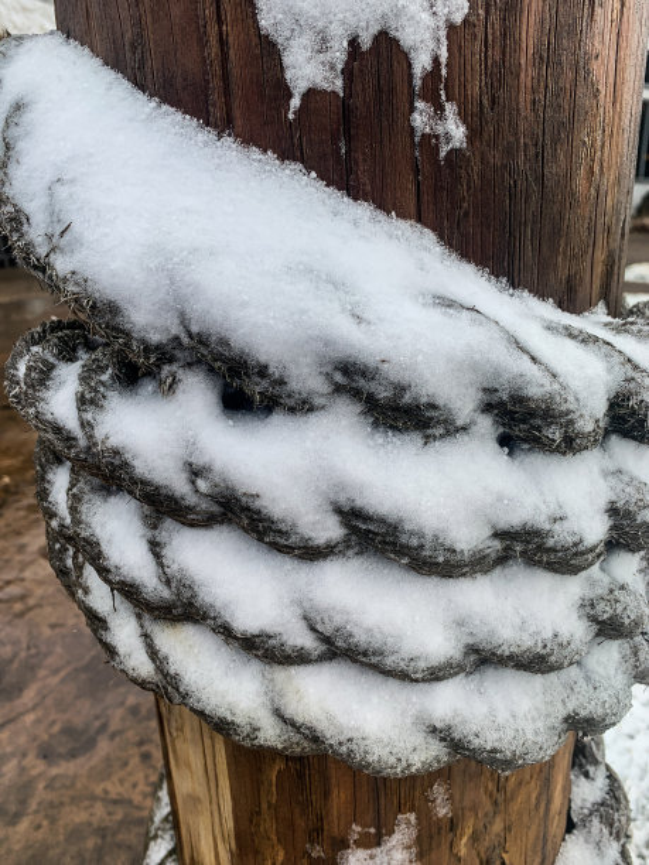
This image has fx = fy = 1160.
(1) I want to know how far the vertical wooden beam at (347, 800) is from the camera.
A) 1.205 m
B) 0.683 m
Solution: B
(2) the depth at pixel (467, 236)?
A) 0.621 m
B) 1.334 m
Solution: A
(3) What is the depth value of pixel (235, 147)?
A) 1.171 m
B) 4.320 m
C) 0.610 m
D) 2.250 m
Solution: C
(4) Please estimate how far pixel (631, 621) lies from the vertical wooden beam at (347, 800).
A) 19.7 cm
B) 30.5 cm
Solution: A
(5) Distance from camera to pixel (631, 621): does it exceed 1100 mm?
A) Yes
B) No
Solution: B
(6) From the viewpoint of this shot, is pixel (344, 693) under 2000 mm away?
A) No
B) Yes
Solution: B
